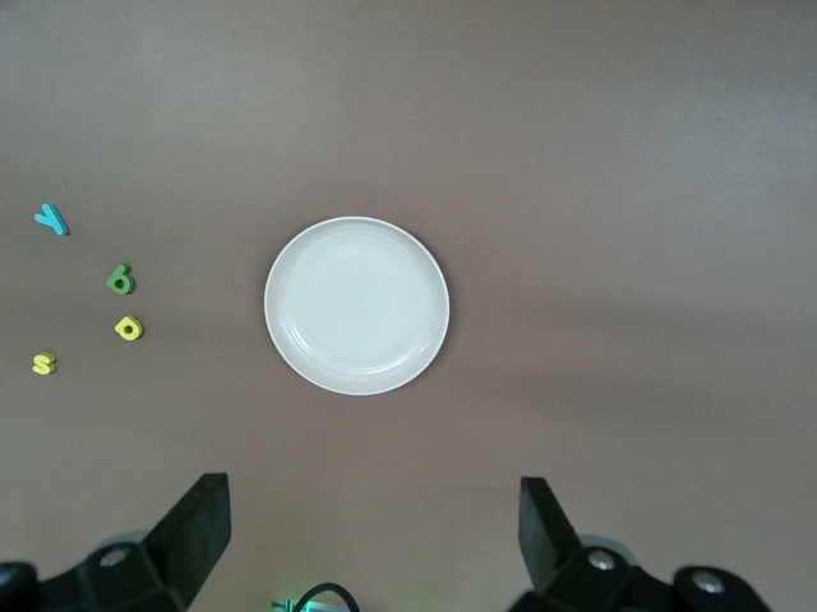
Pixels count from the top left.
Prompt: If the hand keeps moving straight where it points, how far until the fingertips are level with the beige plate at (x=356, y=306) (millimetres)? Number only.
Response: 390

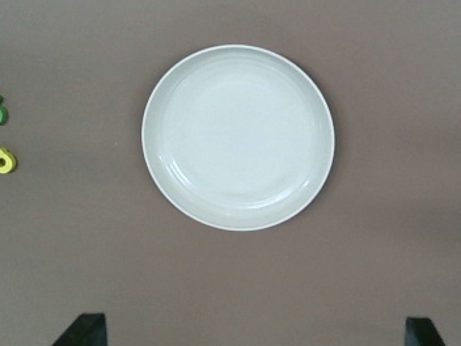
Prompt: If the hand keeps moving straight where it points, how far until the fingertips are level with the beige plate at (x=240, y=136) (millimetres)? Number only.
Response: 382

